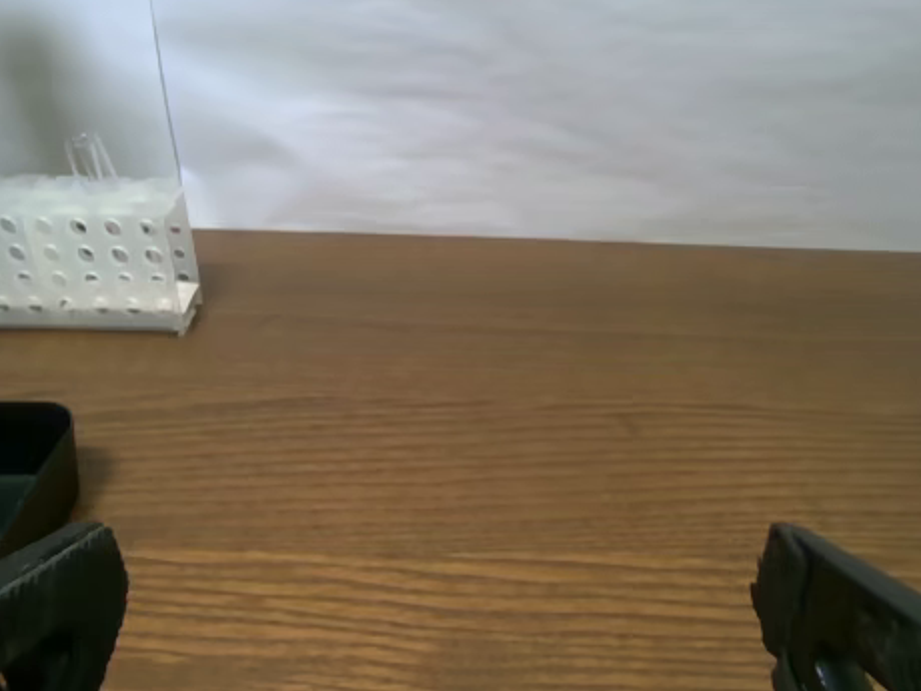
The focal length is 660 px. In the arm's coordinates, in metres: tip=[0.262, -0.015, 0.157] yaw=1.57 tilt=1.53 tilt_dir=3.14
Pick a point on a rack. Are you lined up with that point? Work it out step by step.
Rack: pixel (39, 255)
Where the gripper would land, going straight down: below the image
Gap right in the image ≈ -0.267 m
Gap up in the image ≈ 0.333 m
Image right, in the arm's axes = (cos(yaw), sin(yaw)) = (cos(1.57), sin(1.57)) = (0.001, 1.000)
Image up, in the arm's axes = (-sin(yaw), cos(yaw)) = (-1.000, 0.001)
Move = gap right × image right + gap up × image up = -0.267 × (0.001, 1.000) + 0.333 × (-1.000, 0.001) = (-0.333, -0.267) m
New position = tip + move = (0.262, -0.015) + (-0.333, -0.267) = (-0.071, -0.282) m
Length of the move = √((-0.333)² + (-0.267)²) = 0.427 m
Lined up (within 0.02 m)? 0.427 ≥ 0.02, so no
